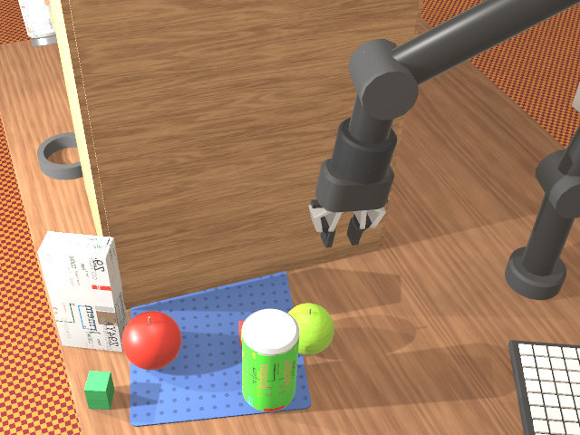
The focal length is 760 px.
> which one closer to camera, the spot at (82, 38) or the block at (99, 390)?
the spot at (82, 38)
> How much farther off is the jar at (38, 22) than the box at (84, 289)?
0.366 m
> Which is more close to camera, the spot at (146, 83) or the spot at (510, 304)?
the spot at (146, 83)
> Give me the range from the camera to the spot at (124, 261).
0.979 m
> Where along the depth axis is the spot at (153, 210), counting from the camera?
0.939 m
